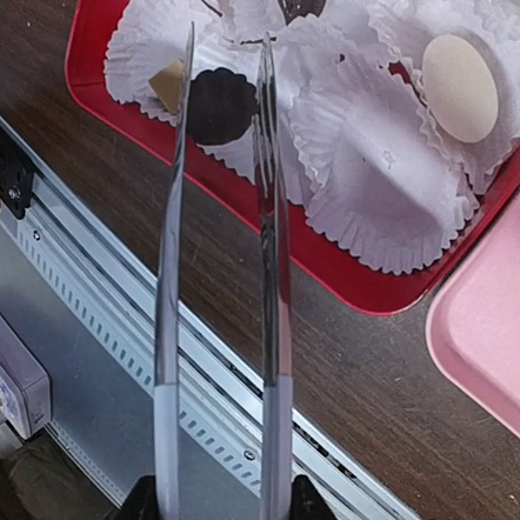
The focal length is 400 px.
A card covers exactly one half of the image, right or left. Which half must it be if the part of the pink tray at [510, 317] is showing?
left
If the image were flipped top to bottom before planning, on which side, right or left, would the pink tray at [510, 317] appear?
right
